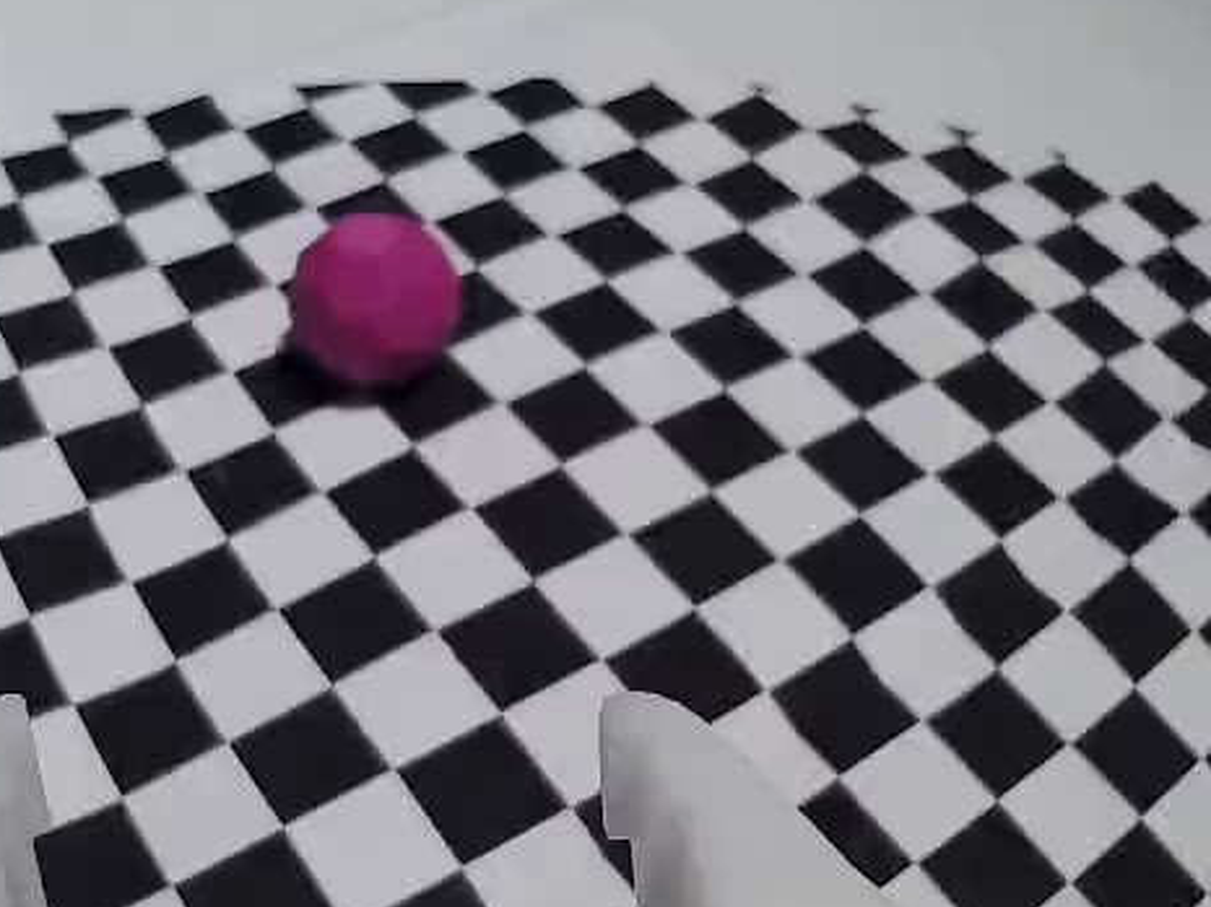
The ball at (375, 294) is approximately 3.4 cm in width.
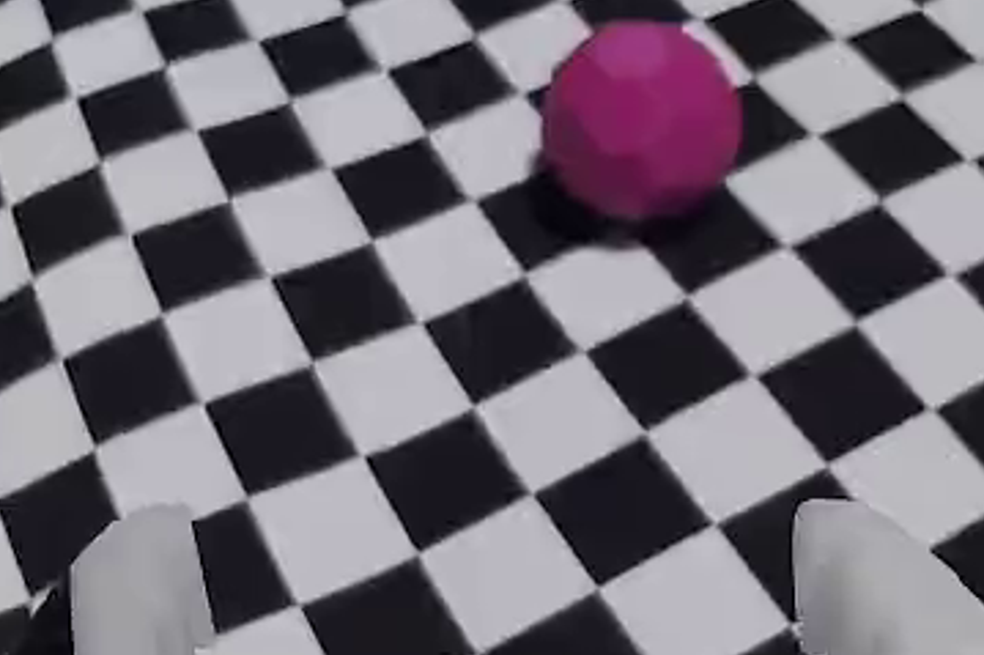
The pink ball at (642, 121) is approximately 3.4 cm in width.
